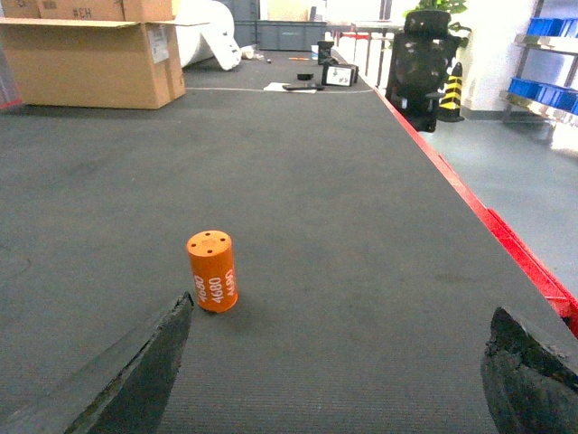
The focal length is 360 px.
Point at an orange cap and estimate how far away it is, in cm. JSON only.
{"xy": [214, 272], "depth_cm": 36.2}
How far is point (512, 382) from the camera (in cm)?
8.5
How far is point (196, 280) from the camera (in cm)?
37.2
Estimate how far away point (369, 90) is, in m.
1.473
